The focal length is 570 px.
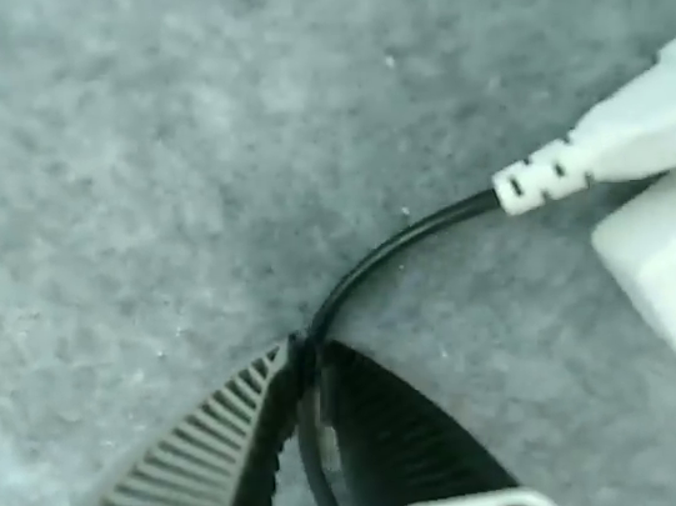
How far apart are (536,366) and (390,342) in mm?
34

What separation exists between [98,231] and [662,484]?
14.8cm

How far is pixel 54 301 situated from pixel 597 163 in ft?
0.384

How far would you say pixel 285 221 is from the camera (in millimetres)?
119

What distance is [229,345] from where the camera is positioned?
0.134m

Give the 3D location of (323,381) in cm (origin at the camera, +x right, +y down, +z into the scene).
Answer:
(-0.3, 2.6, 11.5)

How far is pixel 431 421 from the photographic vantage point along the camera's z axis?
0.318 ft

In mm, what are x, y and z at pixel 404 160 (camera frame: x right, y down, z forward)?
(13, -18, 113)

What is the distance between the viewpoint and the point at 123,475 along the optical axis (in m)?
0.084

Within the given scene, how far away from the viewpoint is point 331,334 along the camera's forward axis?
129mm

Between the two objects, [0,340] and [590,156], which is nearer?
[590,156]

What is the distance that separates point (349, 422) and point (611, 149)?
2.58 inches

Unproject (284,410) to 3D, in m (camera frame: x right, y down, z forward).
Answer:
(-0.010, 0.030, 0.109)

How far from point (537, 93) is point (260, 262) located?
65 mm

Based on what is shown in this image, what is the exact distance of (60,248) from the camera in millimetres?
124

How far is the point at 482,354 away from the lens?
5.08 inches

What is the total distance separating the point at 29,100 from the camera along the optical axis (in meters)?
0.110

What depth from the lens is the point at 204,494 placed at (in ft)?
0.264

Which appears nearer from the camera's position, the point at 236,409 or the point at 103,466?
the point at 236,409

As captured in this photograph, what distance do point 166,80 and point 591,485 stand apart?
0.452ft

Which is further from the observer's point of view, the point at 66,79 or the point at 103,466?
the point at 103,466
